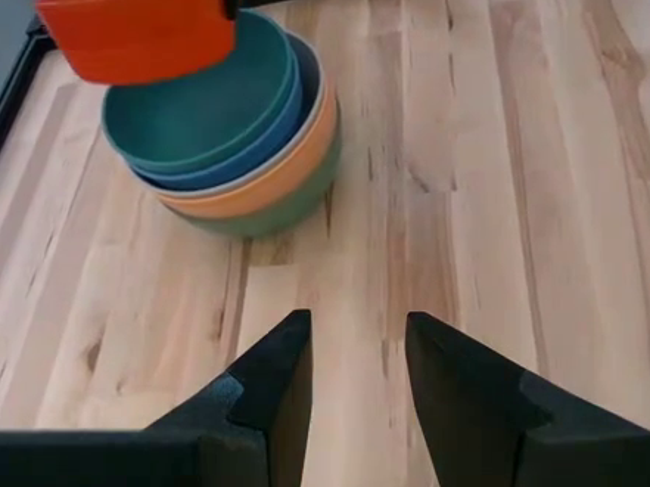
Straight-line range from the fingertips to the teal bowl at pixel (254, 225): 27.4 cm.
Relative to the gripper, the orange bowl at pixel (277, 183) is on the left.
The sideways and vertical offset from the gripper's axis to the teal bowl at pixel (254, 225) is 6.2 cm left and 5.4 cm down.
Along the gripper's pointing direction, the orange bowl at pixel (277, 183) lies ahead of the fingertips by 23.6 cm.
